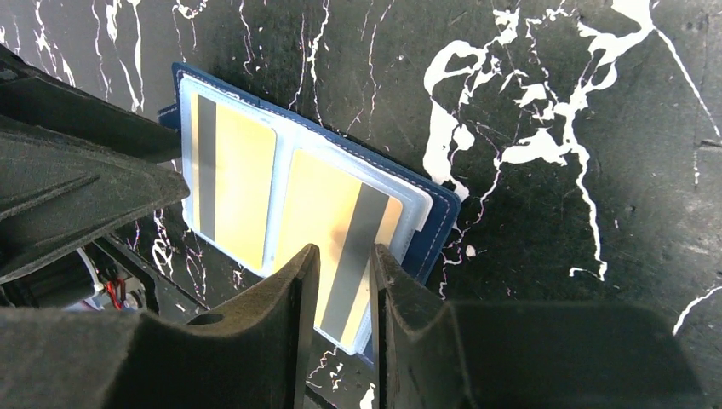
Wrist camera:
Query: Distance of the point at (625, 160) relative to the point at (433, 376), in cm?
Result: 9.6 cm.
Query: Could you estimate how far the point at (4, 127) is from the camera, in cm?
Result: 12.9 cm.
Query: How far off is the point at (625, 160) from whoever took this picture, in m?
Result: 0.105 m.
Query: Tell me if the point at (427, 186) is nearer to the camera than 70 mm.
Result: No.
